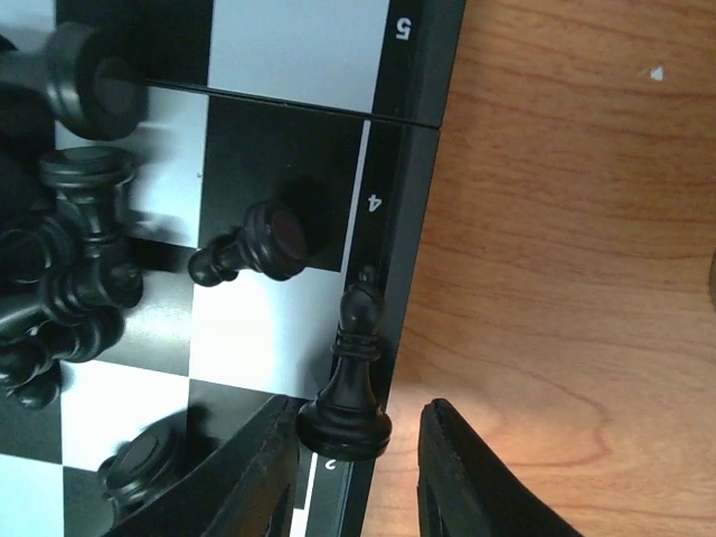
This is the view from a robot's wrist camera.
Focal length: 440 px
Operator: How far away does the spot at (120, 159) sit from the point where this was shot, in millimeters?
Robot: approximately 83 mm
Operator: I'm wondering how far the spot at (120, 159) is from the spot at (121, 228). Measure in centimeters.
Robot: approximately 1.6 cm
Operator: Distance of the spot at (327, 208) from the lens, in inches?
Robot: approximately 3.6 in
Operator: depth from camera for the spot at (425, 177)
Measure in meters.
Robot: approximately 0.089 m
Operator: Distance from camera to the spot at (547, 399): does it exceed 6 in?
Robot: nope
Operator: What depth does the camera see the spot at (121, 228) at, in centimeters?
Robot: approximately 9.1 cm
